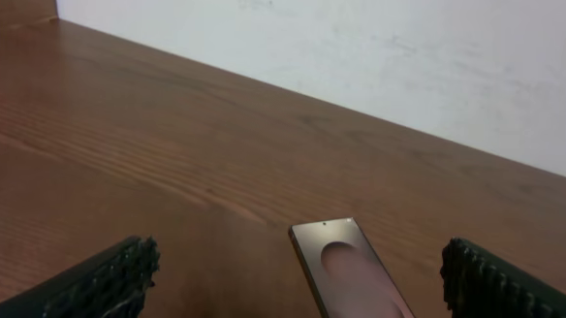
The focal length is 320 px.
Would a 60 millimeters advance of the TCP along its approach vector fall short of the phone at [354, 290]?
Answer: Yes
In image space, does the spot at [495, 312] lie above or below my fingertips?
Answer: Below
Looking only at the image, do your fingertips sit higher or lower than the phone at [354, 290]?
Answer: Higher
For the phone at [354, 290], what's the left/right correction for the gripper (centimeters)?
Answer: right by 4.7
